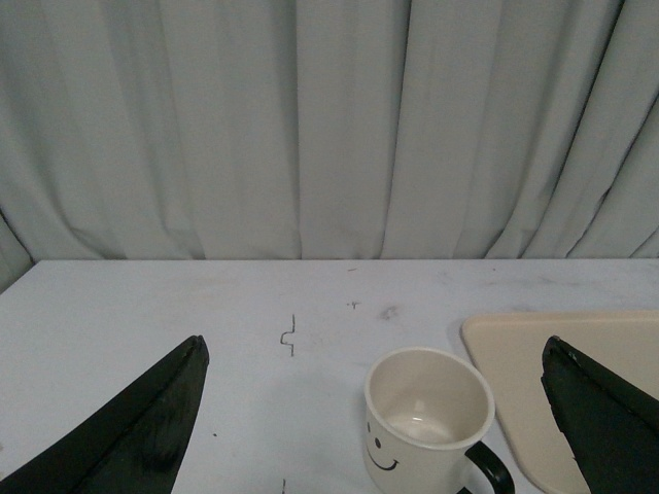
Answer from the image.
Input: Work out where to send the fingers, relative to themselves, to reach the mug at (426, 422). Reply in plain English.
Output: 8 centimeters to the right, 26 centimeters down and 17 centimeters forward in the hand's frame.
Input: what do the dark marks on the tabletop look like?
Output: there are a few thin, squiggly dark lines plus some faint smudges on the white surface.
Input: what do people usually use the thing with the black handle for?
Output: drinking hot drinks like coffee or tea
Input: how far is the handle at (493, 467) away from the gripper tips
Reply in plain English.
Output: 22 centimeters, roughly.
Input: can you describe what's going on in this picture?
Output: a white mug with a black handle sits on a white tabletop, next to a flat beige board or tray with rounded corners. pale grey curtains hang behind the table. two dark gripper fingers reach in from the left and right edges.
